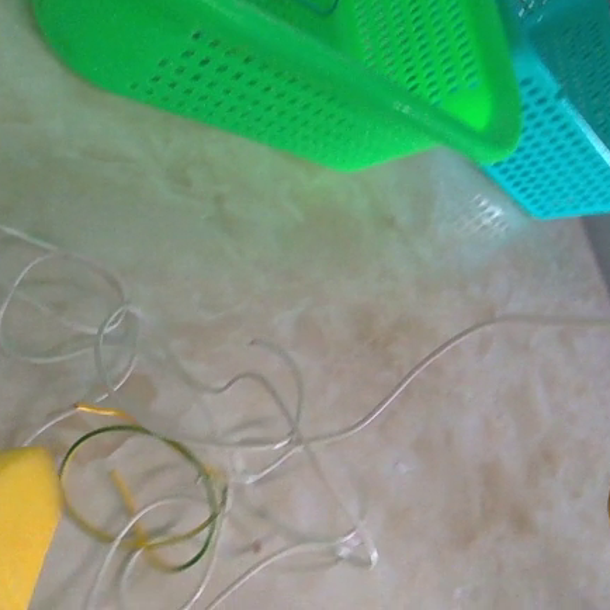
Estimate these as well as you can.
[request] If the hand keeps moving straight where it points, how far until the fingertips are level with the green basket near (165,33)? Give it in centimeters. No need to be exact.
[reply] About 14 cm.
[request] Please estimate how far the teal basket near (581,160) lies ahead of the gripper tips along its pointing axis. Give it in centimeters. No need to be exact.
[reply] About 36 cm.
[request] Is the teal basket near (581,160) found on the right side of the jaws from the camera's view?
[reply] Yes.
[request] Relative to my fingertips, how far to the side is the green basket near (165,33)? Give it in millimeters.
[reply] Left 58 mm.
